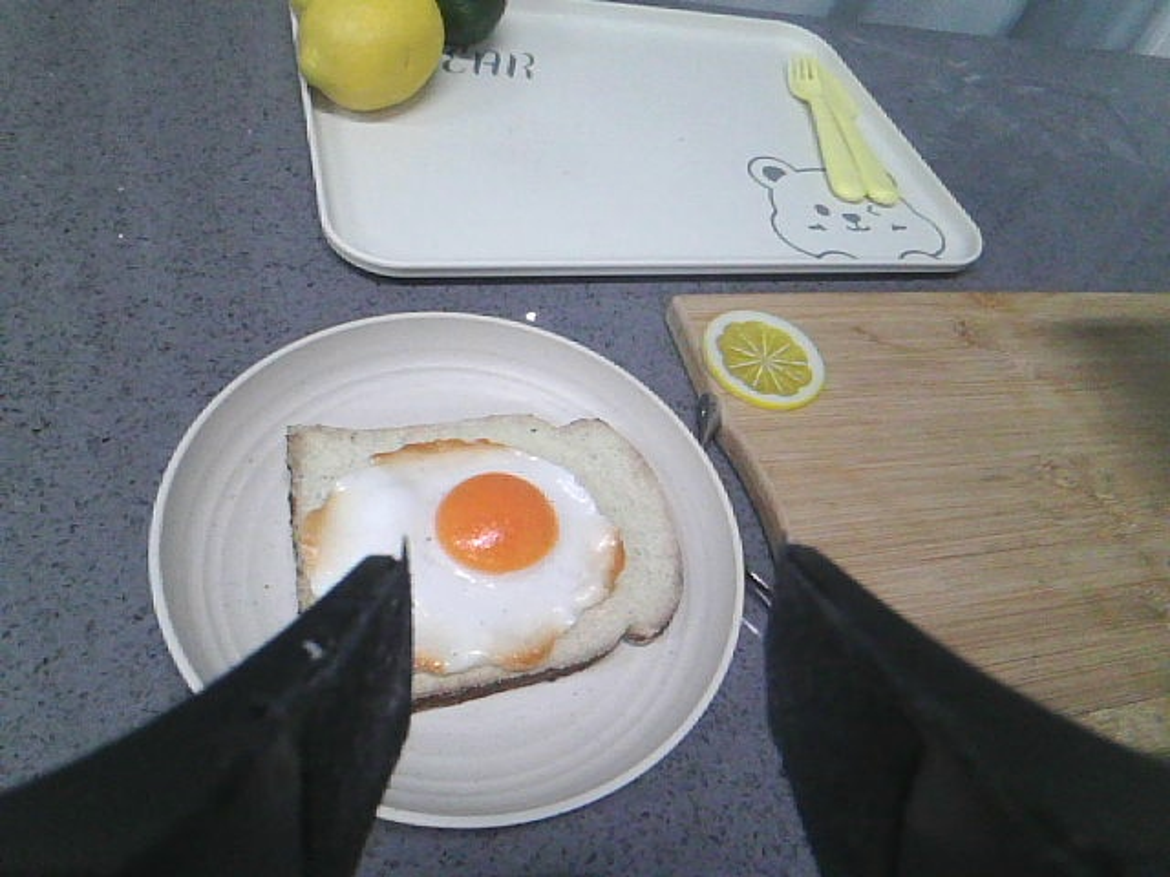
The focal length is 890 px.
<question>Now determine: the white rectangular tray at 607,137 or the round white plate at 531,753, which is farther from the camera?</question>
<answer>white rectangular tray</answer>
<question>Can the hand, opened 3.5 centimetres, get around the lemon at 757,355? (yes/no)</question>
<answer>No</answer>
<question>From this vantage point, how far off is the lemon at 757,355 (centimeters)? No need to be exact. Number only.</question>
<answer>41</answer>
